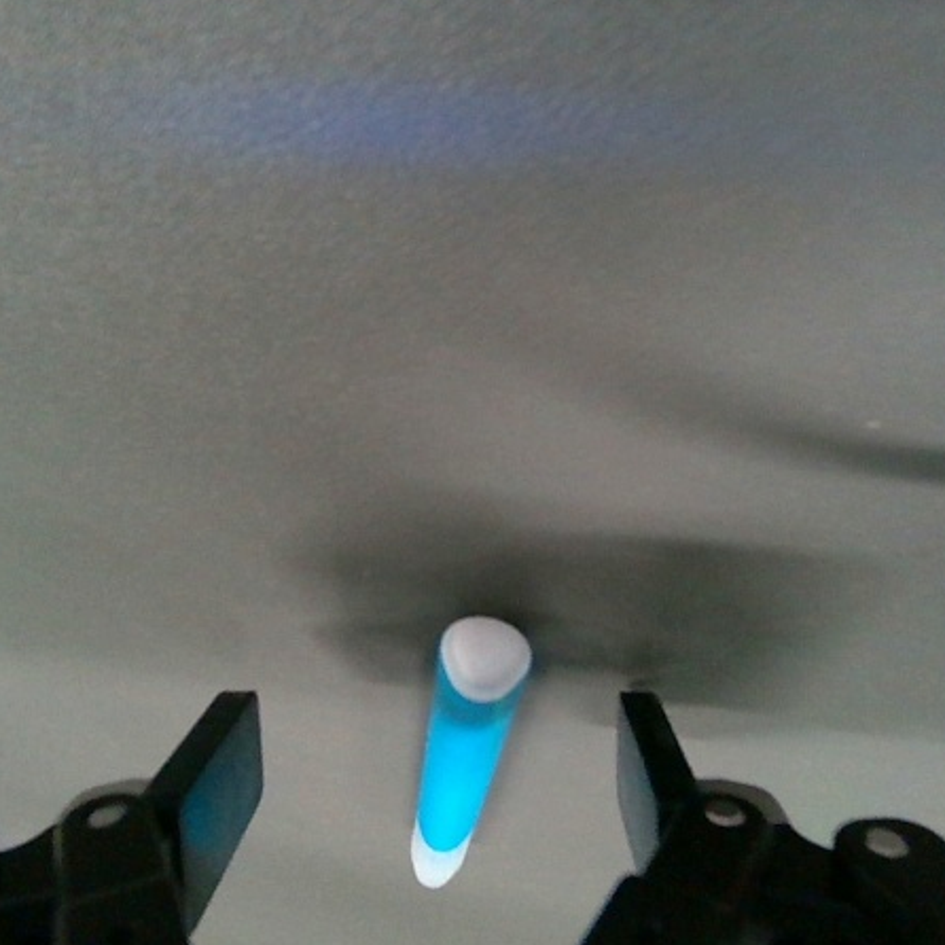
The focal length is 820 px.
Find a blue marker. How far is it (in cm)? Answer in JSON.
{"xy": [465, 765], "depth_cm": 15.6}
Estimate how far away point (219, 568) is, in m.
0.150
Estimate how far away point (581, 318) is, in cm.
9.1
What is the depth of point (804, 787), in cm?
16.7
